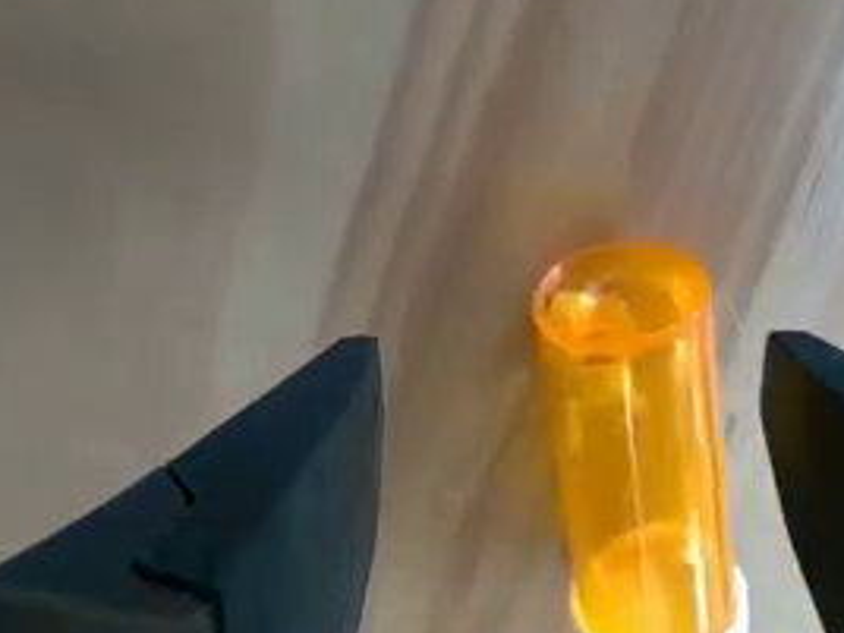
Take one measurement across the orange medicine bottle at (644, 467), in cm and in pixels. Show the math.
True size ≈ 2.3 cm
Edge pixels: (559, 478), (722, 458)
Apparent size = √((722 − 559)² + (478 − 458)²) = 164 px
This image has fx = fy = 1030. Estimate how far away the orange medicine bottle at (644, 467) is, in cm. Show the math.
Distance = focal length × true size ÷ apparent size = 1030 × 2.3 ÷ 164 = 14.4 cm
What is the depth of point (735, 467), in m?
0.17
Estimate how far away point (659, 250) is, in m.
0.14
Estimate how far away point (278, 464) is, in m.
0.07
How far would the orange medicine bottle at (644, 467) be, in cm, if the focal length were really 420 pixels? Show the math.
Distance = focal length × true size ÷ apparent size = 420 × 2.3 ÷ 164 = 5.9 cm
